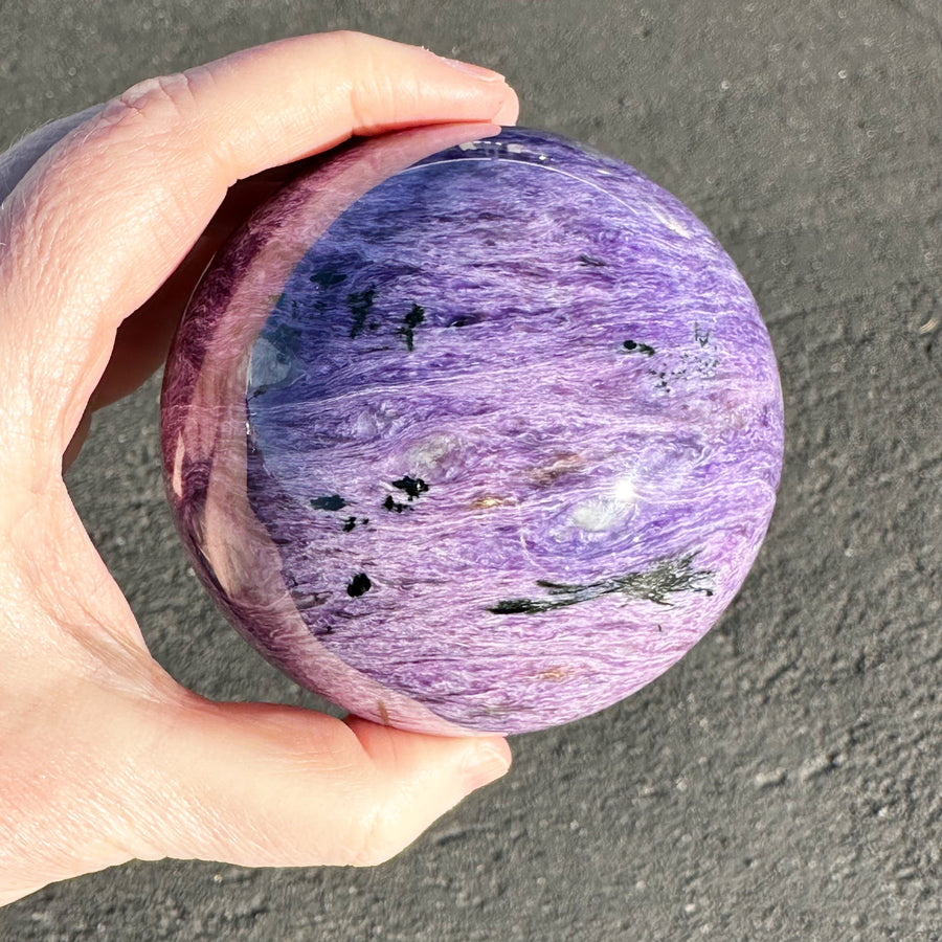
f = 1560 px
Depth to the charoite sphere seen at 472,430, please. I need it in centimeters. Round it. 21 centimeters
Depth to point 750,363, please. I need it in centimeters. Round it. 22 centimeters
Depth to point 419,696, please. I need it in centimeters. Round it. 23 centimeters
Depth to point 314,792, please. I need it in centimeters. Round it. 23 centimeters
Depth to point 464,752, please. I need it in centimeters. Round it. 25 centimeters
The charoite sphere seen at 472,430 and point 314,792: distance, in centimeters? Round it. 6 centimeters
